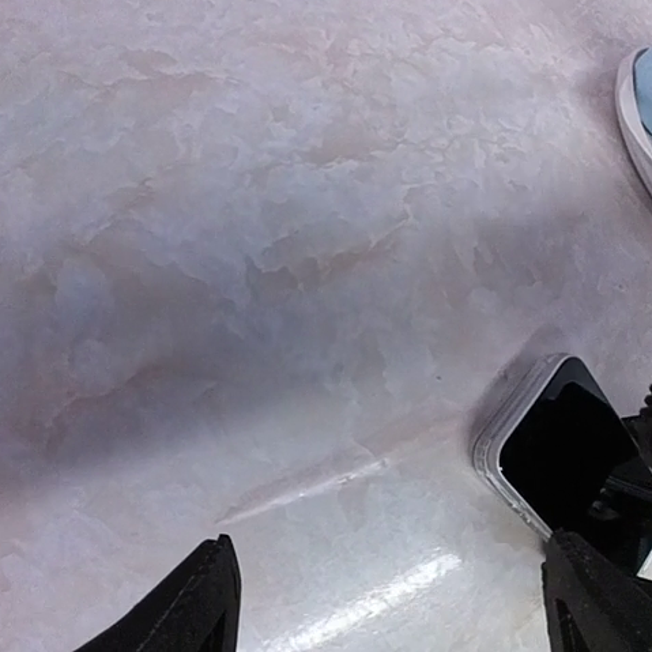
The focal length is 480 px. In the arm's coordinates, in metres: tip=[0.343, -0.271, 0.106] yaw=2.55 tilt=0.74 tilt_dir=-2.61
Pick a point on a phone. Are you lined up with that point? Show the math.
Phone: pixel (556, 451)
Going straight down, the gripper lands at: (299, 499)
Error right in the image ~ 0.114 m
Error up in the image ~ 0.014 m
Image right, in the arm's axes = (cos(yaw), sin(yaw)) = (cos(2.55), sin(2.55)) = (-0.830, 0.558)
Image up, in the arm's axes = (-sin(yaw), cos(yaw)) = (-0.558, -0.830)
Move = error right * image right + error up * image up = 0.114 * (-0.830, 0.558) + 0.014 * (-0.558, -0.830) = (-0.102, 0.052) m
Goal = tip + move = (0.343, -0.271) + (-0.102, 0.052) = (0.241, -0.219) m
Length of the move = sqrt((-0.102)**2 + 0.052**2) = 0.114 m
Lined up (within 0.02 m)? 0.114 >= 0.02, so no
